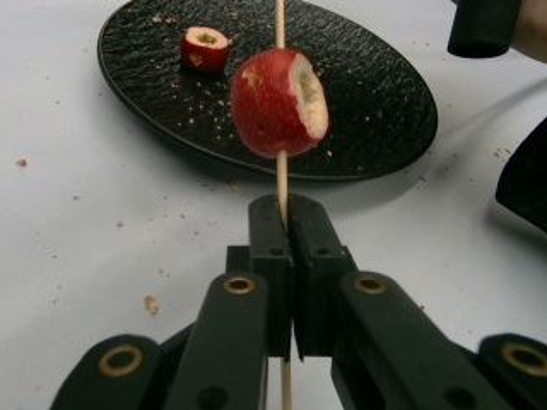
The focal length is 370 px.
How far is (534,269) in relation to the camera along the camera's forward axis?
0.199 metres

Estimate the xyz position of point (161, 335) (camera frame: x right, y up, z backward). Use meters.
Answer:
(-0.040, -0.046, -0.128)

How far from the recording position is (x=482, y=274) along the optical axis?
188mm

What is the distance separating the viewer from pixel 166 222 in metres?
0.159

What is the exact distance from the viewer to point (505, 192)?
0.208 m

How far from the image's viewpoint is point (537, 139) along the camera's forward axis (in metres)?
0.205

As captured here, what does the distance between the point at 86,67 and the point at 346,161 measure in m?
0.164

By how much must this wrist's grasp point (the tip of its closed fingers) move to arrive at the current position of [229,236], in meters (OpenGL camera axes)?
(-0.020, -0.006, -0.050)

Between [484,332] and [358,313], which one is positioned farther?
[484,332]

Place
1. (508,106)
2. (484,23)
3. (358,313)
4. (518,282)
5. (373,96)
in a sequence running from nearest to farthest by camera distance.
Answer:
(358,313) < (484,23) < (518,282) < (373,96) < (508,106)

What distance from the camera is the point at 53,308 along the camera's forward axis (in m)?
0.124

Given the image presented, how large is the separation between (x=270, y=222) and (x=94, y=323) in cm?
8.0

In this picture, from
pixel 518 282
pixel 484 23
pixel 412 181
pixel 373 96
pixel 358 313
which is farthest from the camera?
pixel 373 96

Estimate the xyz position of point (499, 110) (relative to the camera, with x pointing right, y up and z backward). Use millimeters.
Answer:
(180, 76, -310)

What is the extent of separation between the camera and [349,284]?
0.071 meters

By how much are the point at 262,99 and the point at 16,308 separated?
11.1 centimetres

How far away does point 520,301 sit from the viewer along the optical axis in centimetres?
18.2

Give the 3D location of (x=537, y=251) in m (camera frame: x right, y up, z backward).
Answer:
(0.140, -0.025, -0.208)

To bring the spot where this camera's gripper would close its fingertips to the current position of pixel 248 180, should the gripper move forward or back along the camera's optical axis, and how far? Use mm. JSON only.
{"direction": "forward", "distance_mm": 75}

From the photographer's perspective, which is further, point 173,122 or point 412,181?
point 412,181

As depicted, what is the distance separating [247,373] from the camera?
0.050m

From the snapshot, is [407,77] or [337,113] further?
[407,77]

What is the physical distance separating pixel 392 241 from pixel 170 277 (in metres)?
0.108

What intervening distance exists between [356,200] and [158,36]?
0.159 metres

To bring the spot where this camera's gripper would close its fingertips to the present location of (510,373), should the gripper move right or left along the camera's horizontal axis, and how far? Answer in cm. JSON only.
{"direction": "right", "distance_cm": 3.3}

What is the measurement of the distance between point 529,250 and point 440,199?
2.02 inches

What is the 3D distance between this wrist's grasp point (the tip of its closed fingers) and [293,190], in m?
0.081
